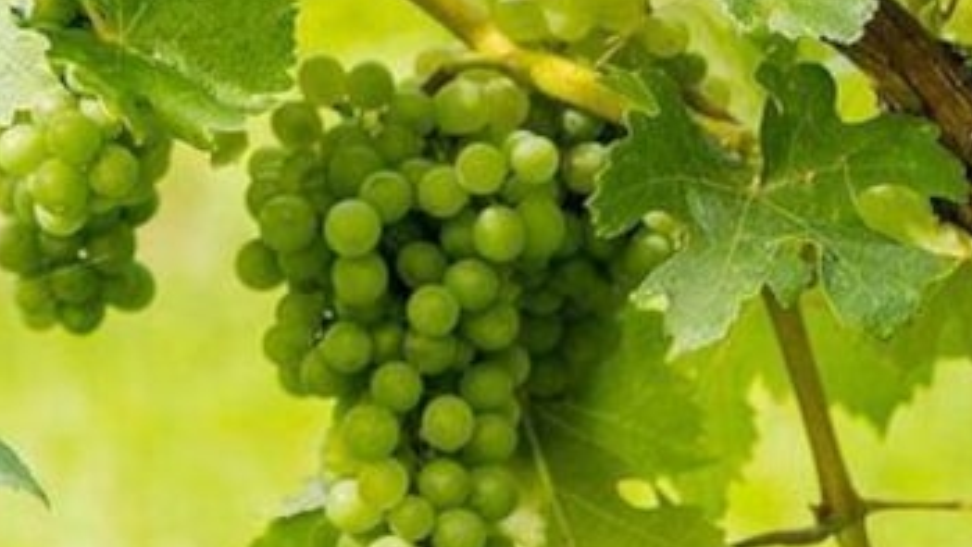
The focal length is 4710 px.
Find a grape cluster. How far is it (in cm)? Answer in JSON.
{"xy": [73, 209], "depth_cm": 120.3}
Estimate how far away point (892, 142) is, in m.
1.153
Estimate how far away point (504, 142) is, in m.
1.252
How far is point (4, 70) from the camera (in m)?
1.079
